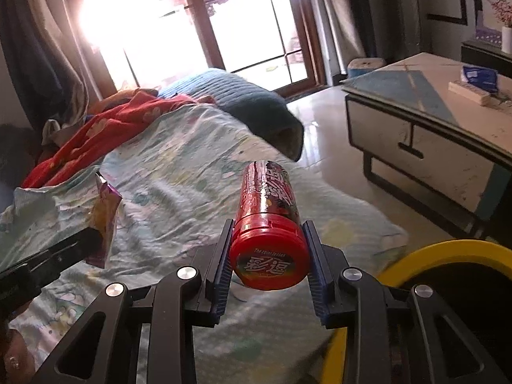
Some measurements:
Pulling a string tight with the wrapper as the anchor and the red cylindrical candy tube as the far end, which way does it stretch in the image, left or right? right
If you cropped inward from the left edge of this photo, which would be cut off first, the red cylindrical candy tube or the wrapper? the wrapper
